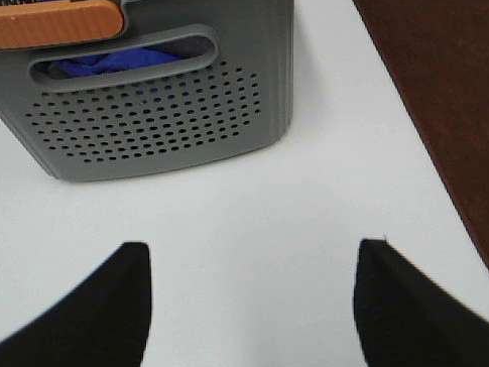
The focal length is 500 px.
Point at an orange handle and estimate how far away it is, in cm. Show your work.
Position in the image: (22, 24)
Endpoints: (24, 4), (28, 48)
Size in pixels = √((28 − 24)² + (48 − 4)²) = 44 px
Physical size ≈ 2.5 cm
Distance from the camera = focal length × physical size ÷ size in pixels = 500 × 2.5 ÷ 44 = 28.4 cm
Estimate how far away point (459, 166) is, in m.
0.419
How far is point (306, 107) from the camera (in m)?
0.475
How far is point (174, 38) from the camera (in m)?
0.305
